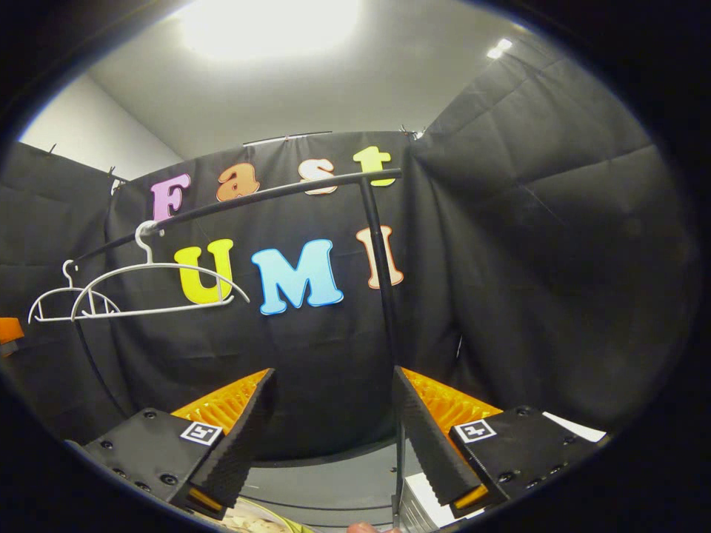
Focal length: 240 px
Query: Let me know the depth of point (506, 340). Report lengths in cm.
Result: 66.5 cm
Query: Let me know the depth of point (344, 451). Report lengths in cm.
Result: 92.2 cm
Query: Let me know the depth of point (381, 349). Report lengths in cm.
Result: 99.6 cm
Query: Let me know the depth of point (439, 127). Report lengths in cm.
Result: 91.0 cm
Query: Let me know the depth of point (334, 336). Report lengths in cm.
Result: 95.3 cm
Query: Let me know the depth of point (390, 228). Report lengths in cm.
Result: 106.4 cm
